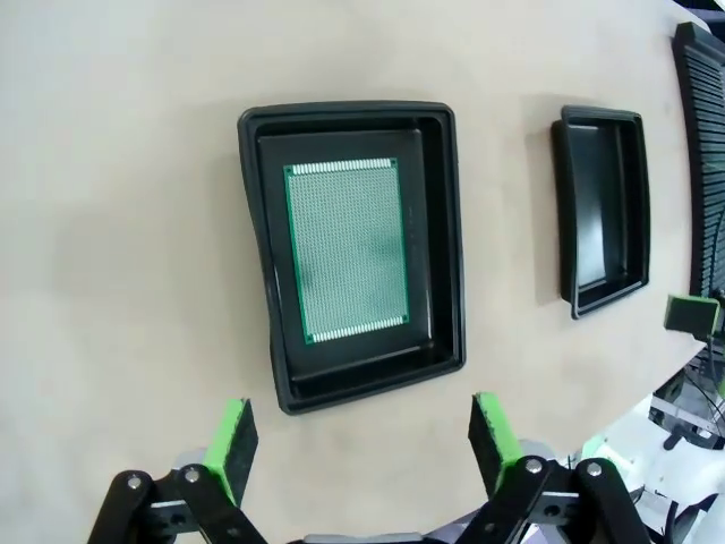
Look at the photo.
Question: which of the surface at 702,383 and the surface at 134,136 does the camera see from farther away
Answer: the surface at 702,383

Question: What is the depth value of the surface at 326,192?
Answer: 0.264 metres

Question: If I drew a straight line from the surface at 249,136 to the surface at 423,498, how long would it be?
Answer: 0.342 metres

